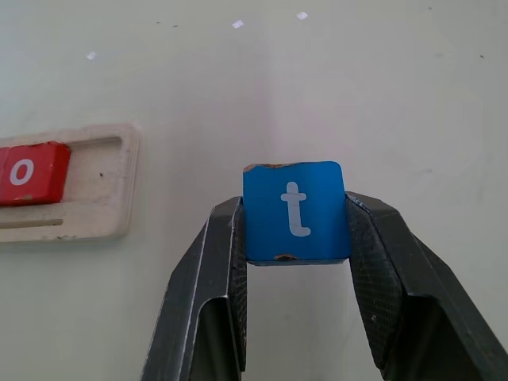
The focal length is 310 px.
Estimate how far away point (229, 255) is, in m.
0.069
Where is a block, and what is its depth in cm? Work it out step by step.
Position in the image: (294, 202)
Opposite edges: (293, 163), (298, 263)
Span in the image = √((298 - 293)² + (263 - 163)²) = 100 px
True span ≈ 3.2 cm
Distance from the camera = focal length × true span / span in the image = 310 × 3.2 / 100 = 9.9 cm
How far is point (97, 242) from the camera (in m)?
0.140
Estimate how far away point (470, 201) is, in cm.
11.8
